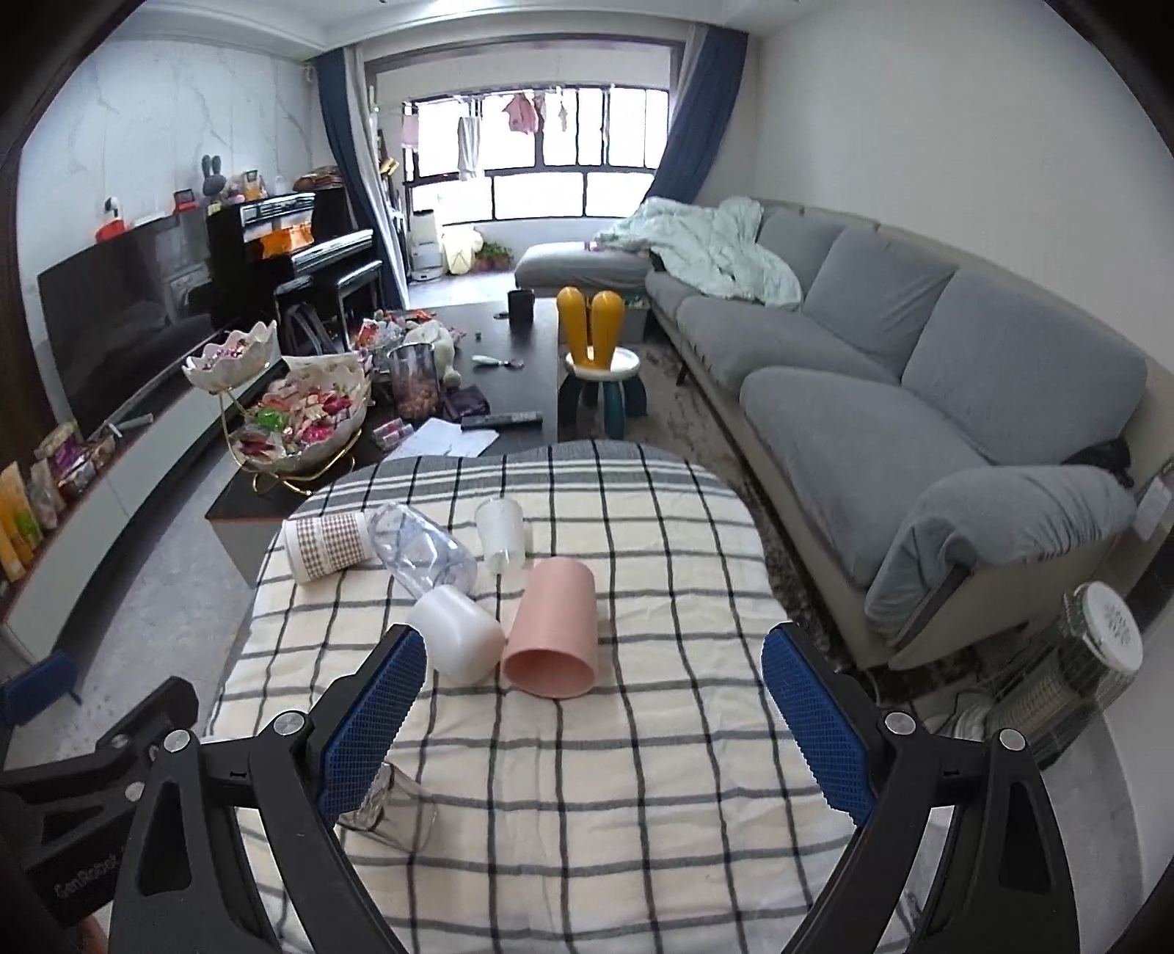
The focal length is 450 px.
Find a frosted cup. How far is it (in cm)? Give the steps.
Position in the image: (503, 536)
Edges: (495, 498), (507, 573)
Span in the image = √((507 − 495)² + (573 − 498)²) = 76 px
Actual span ≈ 7.8 cm
Distance from the camera = focal length × actual span ÷ span in the image = 450 × 7.8 ÷ 76 = 46.2 cm
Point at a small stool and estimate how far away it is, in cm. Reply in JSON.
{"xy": [599, 368], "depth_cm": 143.5}
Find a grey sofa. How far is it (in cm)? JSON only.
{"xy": [918, 382], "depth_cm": 109.1}
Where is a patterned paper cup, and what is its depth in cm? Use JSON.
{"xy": [323, 547], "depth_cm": 40.5}
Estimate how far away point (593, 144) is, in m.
3.395
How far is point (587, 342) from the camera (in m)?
1.400
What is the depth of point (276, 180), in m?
1.804
